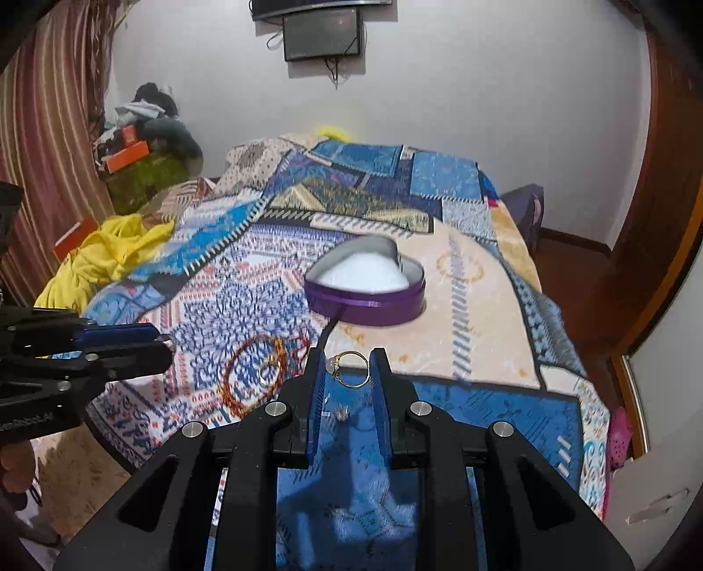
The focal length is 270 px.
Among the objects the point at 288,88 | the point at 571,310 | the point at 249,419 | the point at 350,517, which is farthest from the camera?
the point at 288,88

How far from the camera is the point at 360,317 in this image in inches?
8.38

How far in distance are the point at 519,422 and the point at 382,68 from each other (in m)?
1.496

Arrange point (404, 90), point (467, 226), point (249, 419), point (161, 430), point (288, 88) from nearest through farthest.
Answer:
point (249, 419), point (161, 430), point (467, 226), point (404, 90), point (288, 88)

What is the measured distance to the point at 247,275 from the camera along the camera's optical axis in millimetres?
290

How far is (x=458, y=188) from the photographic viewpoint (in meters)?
0.622

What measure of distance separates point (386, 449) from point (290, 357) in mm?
137

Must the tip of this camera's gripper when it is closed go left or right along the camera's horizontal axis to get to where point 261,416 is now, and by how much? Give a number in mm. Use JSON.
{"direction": "left", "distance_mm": 25}

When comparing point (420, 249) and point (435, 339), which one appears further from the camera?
point (420, 249)

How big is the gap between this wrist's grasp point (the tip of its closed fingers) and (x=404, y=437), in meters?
0.062

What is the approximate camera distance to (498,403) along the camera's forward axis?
0.457 feet

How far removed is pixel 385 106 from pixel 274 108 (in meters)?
0.617

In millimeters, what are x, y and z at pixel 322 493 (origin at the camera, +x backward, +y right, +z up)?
(-113, -10, -107)

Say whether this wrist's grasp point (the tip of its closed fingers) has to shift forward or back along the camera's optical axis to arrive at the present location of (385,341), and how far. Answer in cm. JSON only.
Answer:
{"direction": "forward", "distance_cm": 6.9}

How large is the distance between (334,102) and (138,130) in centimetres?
115.8

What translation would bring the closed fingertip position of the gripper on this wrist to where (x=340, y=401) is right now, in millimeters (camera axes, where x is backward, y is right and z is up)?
(-33, -2, -34)

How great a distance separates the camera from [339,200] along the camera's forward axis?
0.382 meters

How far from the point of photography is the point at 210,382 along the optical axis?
0.587 feet

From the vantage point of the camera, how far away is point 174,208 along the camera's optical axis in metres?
0.923

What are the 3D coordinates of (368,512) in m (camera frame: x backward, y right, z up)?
(-0.101, 0.013, -0.111)

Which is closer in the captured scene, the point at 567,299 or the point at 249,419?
the point at 249,419

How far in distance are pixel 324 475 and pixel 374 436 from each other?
0.036 metres

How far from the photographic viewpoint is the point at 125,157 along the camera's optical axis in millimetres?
1032

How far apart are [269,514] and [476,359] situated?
0.553 ft

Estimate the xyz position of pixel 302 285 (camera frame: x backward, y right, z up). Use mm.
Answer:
(-272, -40, 5)

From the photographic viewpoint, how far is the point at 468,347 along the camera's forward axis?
18.1 cm
